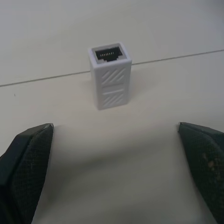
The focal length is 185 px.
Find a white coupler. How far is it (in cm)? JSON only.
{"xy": [110, 76], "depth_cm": 10.0}
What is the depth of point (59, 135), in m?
0.108
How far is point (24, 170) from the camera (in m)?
0.064
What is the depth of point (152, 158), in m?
0.098
